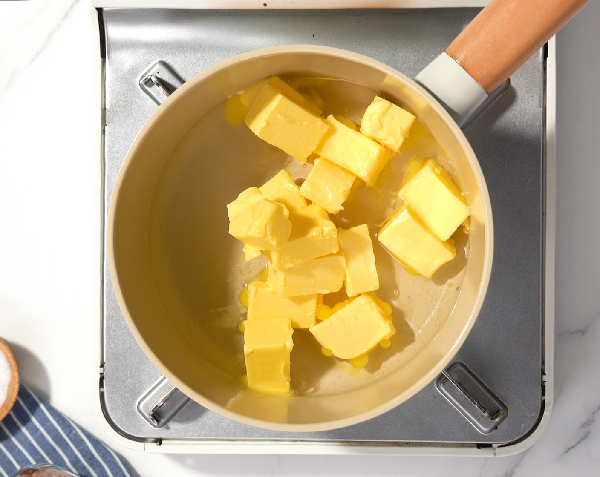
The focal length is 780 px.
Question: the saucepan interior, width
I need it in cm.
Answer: 18.2

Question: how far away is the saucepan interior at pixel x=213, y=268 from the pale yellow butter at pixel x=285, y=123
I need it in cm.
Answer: 8.1

